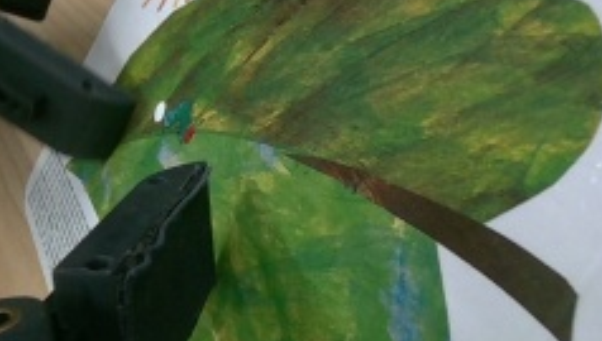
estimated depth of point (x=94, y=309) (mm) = 68
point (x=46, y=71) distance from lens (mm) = 137
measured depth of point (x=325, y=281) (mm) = 79
